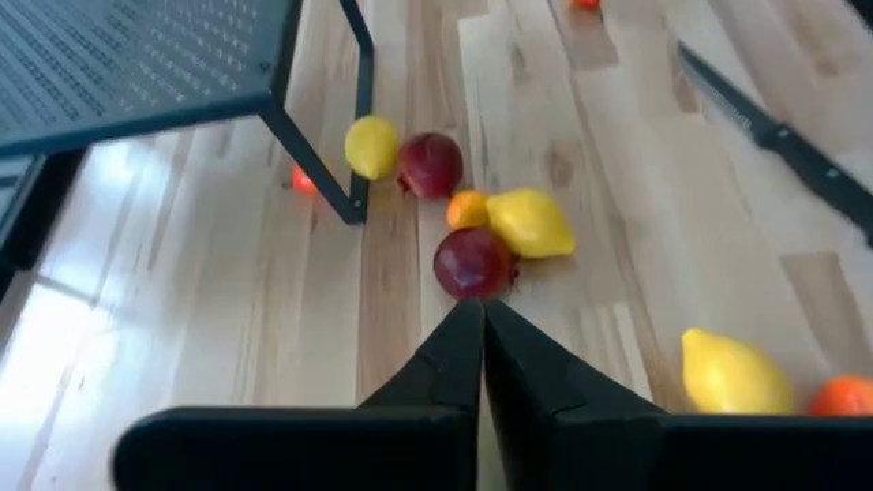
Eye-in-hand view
camera frame (x right, y down, z forward): where is the lemon relative to the fingertip point, in cm?
Answer:
-6.2, -9.8, 22.5
Locate the apple relative to the gripper fingertips. Express the answer as x, y, z in cm on the camera axes x right, y down, z forward.
Answer:
1.1, -1.1, 15.9
